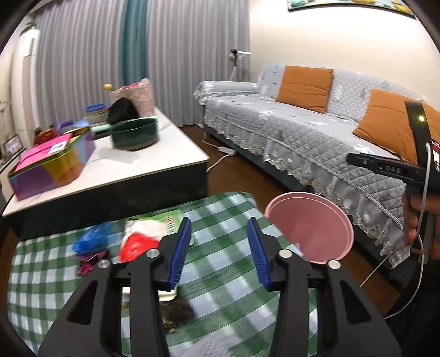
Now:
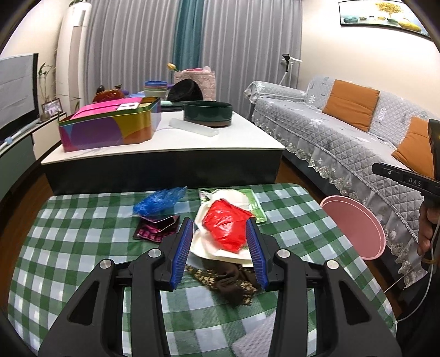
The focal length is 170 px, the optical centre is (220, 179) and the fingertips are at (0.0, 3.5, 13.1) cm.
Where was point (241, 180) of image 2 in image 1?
[171, 201]
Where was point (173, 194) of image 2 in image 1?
[100, 230]
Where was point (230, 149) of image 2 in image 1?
[146, 174]
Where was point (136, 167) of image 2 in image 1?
[70, 208]
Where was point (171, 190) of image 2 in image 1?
[98, 226]
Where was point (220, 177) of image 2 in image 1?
[150, 201]
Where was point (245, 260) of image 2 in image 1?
[160, 295]
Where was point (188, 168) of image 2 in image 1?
[118, 198]
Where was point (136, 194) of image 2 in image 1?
[77, 232]
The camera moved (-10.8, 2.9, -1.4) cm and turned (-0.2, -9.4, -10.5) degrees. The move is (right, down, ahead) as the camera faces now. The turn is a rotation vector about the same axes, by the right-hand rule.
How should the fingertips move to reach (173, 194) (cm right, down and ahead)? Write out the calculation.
Same point in image 1: (100, 230)
Lens distortion: too large to triangulate
Estimated depth: about 29.4 cm
Right of the camera: about -8.3 cm
Down from the camera: about 2.7 cm
Offset = (right, down, depth) - fingertips = (-8.3, 2.7, 29.4) - (0.0, 3.5, 13.1) = (-8.3, -0.8, 16.3) cm
Would closing now pinch that exact spot? no
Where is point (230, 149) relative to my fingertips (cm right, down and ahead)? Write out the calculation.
Same point in image 1: (146, 174)
Lens distortion: too large to triangulate
Estimated depth: about 33.1 cm
Right of the camera = (x - centre x) * depth / focal length = (230 - 220) * 33.1 / 170 = 1.9 cm
Down from the camera = (y - centre y) * depth / focal length = (149 - 179) * 33.1 / 170 = -5.8 cm
Offset = (right, down, depth) - fingertips = (1.9, -5.8, 33.1) - (0.0, 3.5, 13.1) = (1.9, -9.3, 20.0) cm
Would closing now pinch that exact spot? no
